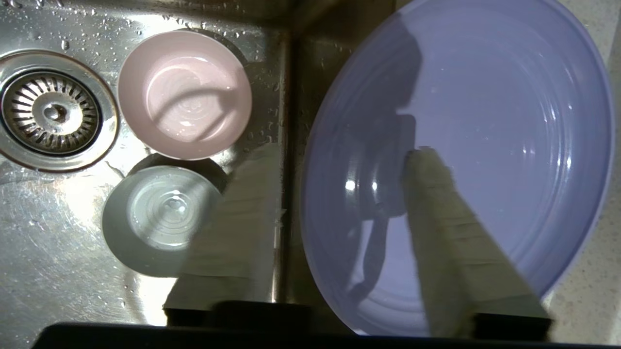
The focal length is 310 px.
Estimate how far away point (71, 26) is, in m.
0.31
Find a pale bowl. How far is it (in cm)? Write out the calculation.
Pixel: (160, 217)
Endpoints: (127, 266), (180, 167)
Apparent span = √((180 − 127)² + (266 − 167)²) = 112 px
True span ≈ 12.4 cm
Distance = focal length × true span ÷ apparent span = 310 × 12.4 ÷ 112 = 34.3 cm
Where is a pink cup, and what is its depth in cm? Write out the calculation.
Pixel: (184, 94)
Endpoints: (158, 34), (212, 155)
Apparent span = √((212 − 158)² + (155 − 34)²) = 133 px
True span ≈ 12.8 cm
Distance = focal length × true span ÷ apparent span = 310 × 12.8 ÷ 133 = 29.8 cm
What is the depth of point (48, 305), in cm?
34.4
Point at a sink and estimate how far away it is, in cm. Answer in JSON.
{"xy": [49, 272], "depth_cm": 34.2}
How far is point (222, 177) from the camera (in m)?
0.36
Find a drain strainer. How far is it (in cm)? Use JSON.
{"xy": [50, 112], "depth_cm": 32.1}
